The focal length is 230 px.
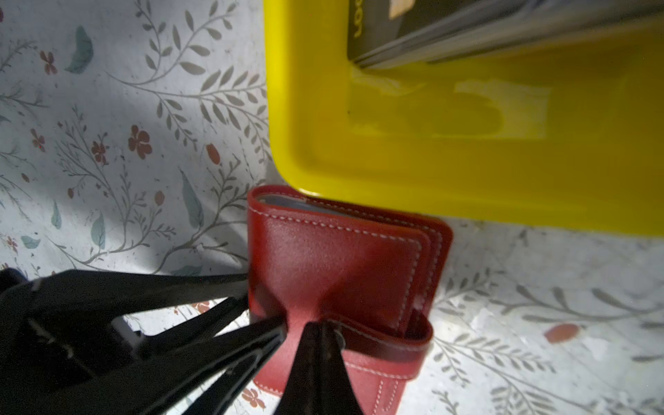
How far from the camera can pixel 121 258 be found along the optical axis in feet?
0.53

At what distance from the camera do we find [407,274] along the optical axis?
0.08m

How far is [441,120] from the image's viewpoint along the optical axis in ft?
0.25

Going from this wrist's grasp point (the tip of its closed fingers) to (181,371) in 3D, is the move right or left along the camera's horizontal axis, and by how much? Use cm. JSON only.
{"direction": "left", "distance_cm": 4.5}

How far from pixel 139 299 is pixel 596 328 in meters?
0.17

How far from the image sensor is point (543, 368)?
92 millimetres

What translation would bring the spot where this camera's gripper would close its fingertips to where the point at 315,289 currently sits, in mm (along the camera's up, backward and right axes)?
(19, 4, -3)

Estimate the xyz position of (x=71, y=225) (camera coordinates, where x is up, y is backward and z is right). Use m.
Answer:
(-0.015, -0.170, -0.183)

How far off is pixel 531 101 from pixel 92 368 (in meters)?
0.17

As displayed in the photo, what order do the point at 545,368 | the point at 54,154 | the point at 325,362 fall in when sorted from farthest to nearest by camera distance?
the point at 54,154 → the point at 545,368 → the point at 325,362

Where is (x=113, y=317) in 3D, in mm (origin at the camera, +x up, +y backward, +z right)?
(-39, -86, -77)

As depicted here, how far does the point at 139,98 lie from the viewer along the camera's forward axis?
11.5cm

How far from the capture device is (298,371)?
6.8cm

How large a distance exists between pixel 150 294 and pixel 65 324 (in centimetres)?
2.4

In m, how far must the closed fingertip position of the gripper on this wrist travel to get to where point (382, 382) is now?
0.03

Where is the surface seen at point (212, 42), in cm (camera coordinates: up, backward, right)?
(6.1, -9.5, -4.5)

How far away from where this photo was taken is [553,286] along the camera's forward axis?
82 millimetres

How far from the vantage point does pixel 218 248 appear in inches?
5.07

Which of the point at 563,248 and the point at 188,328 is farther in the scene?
the point at 188,328

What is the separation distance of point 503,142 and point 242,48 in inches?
3.88

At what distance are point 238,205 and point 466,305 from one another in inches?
4.29

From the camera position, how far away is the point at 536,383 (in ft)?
0.31

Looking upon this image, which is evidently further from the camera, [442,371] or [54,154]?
[54,154]

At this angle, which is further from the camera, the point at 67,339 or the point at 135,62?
the point at 135,62

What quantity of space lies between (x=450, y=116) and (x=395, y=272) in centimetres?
5.2

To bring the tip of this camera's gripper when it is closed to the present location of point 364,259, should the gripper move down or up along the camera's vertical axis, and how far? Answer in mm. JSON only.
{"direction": "up", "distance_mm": 32}

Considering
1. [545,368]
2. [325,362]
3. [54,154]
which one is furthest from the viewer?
[54,154]
